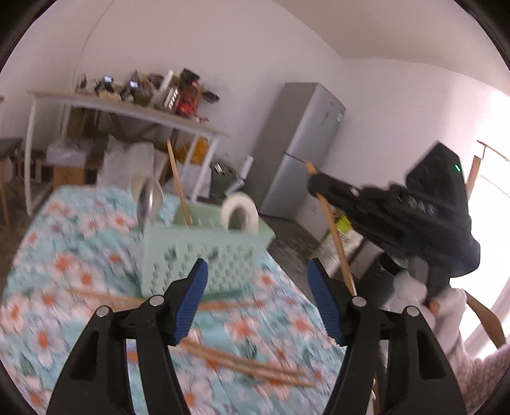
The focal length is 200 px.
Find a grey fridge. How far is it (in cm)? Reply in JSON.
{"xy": [300, 130], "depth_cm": 183.1}
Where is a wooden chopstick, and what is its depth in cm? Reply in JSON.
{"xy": [186, 219], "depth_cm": 24.5}
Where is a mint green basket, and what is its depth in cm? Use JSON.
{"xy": [172, 248], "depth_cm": 20.3}
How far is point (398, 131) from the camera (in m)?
1.498
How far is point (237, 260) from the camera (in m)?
0.273
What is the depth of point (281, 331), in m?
0.281
